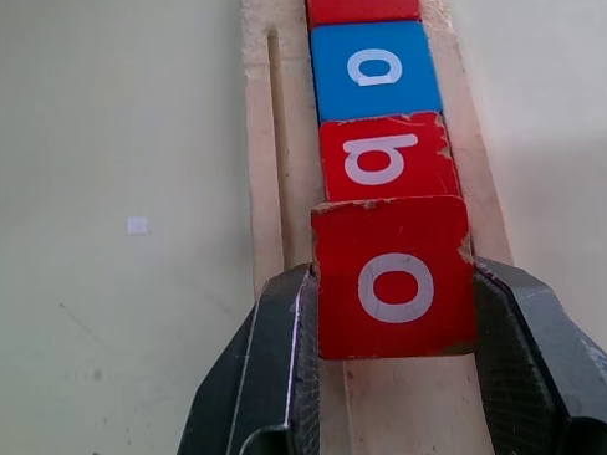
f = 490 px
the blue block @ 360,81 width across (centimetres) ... 3.1
